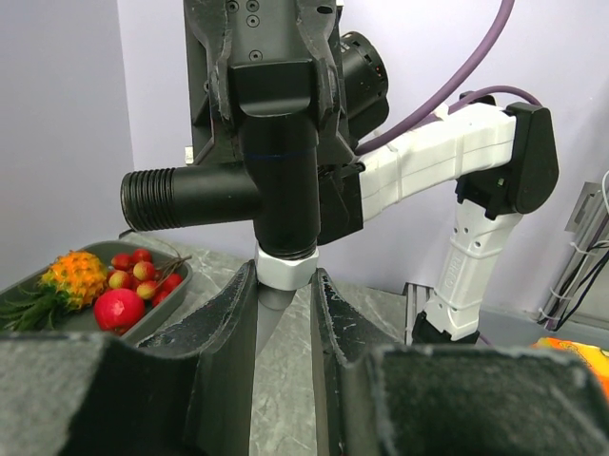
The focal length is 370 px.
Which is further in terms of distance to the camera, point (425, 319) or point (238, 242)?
point (238, 242)

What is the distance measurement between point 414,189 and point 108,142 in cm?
75.1

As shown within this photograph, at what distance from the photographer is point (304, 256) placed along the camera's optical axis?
130 millimetres

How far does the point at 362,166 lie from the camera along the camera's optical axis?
0.996ft

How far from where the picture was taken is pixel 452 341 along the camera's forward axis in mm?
508

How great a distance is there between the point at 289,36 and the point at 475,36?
661mm

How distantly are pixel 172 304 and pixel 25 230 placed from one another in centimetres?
31.3

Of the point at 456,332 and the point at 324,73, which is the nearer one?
the point at 324,73

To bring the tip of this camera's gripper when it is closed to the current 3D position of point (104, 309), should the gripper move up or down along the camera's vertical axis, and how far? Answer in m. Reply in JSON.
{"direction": "down", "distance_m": 0.114}

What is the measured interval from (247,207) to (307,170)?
0.074 feet

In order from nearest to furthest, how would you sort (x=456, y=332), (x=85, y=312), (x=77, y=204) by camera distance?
(x=456, y=332) < (x=85, y=312) < (x=77, y=204)

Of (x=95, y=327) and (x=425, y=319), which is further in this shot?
(x=95, y=327)

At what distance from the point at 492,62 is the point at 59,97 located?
79.5cm

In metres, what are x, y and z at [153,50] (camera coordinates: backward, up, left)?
(-0.791, 0.386, 0.321)

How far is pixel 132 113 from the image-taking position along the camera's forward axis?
0.871 metres

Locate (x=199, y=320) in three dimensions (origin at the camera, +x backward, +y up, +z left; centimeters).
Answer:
(-8.7, -2.1, 2.4)

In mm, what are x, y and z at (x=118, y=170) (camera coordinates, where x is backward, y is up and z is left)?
(-890, 144, 444)

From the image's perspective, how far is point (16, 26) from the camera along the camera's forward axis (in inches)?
23.43

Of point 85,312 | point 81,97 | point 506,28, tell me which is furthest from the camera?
point 81,97

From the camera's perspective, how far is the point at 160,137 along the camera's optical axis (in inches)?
34.63

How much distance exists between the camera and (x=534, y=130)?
35.1 centimetres

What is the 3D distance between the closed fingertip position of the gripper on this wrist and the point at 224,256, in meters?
0.781

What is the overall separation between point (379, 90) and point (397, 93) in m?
0.477

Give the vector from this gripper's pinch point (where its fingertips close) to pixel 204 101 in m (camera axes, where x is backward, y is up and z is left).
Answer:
(-0.020, 0.077, 0.039)

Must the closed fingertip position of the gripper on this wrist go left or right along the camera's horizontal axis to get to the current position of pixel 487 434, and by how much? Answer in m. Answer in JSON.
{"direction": "right", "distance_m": 0.021}

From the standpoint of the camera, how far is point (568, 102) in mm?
648

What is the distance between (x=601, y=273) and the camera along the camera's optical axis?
0.793 meters
